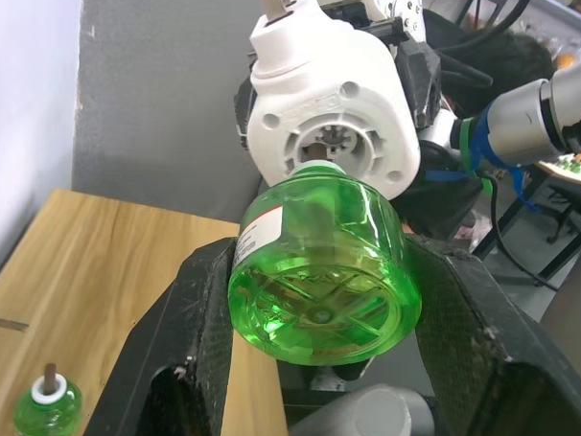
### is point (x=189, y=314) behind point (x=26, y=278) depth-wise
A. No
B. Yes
A

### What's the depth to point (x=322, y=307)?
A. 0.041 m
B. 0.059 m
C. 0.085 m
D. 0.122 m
C

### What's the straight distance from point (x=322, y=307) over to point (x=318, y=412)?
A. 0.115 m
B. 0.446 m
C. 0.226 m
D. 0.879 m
B

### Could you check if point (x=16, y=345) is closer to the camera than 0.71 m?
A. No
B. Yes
B

